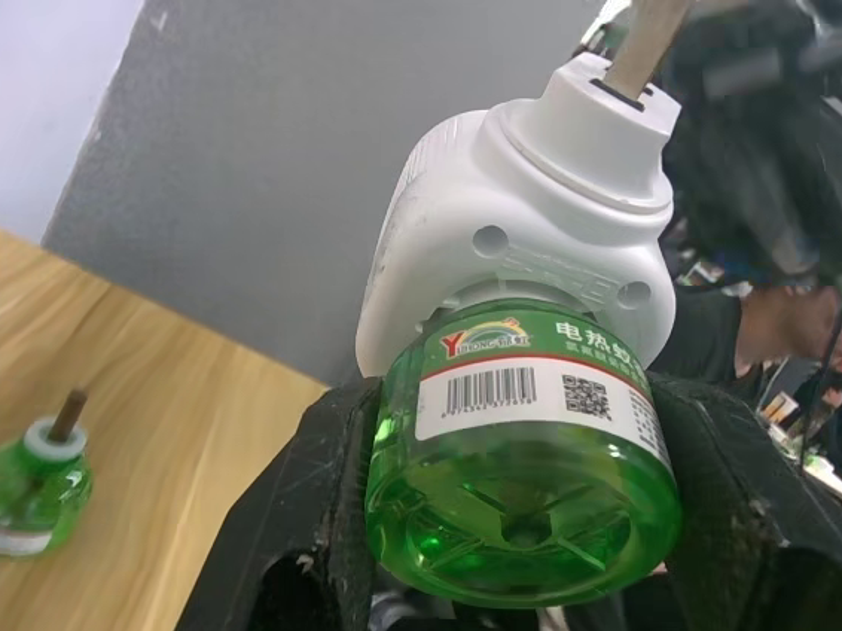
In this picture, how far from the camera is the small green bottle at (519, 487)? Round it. roughly 0.07 metres
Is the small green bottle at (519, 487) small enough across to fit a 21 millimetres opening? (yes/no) no
